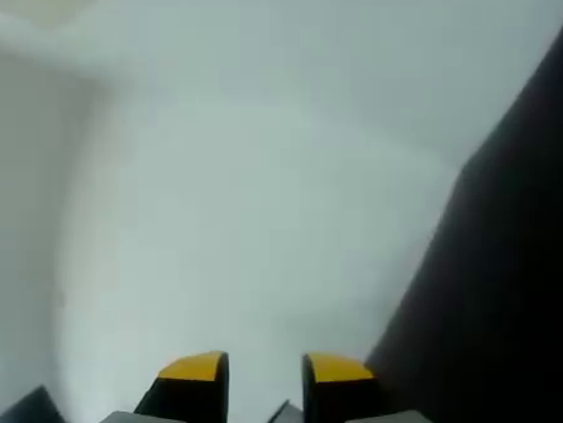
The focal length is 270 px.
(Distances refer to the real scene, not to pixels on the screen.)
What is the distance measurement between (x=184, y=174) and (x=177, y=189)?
52mm

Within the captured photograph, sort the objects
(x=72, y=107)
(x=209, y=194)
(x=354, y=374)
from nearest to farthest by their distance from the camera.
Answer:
(x=354, y=374), (x=209, y=194), (x=72, y=107)

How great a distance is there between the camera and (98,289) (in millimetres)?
946

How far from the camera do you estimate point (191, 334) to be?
736 mm

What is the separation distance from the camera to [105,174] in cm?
96.3

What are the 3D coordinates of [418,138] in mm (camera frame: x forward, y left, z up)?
(469, -272, 147)

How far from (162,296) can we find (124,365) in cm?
45.4

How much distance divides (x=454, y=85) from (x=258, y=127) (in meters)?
0.51

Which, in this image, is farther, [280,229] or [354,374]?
[280,229]

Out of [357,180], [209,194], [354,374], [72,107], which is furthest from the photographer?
[72,107]

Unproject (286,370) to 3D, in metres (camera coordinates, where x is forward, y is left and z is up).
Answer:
(0.620, -0.021, -0.419)

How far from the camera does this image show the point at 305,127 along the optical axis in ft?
2.09

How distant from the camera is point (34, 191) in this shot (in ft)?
2.94

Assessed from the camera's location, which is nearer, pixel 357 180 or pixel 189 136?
pixel 357 180

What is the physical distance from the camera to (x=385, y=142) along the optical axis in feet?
1.83

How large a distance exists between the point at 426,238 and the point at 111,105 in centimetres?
128.9

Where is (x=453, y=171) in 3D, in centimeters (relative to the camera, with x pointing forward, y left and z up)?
(49.8, -38.0, 9.3)

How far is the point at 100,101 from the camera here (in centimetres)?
101.7

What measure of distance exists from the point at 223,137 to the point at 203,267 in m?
0.38

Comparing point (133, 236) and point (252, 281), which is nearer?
point (252, 281)

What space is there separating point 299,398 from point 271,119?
755mm

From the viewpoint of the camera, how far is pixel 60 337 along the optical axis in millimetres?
1104

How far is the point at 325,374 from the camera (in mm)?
82
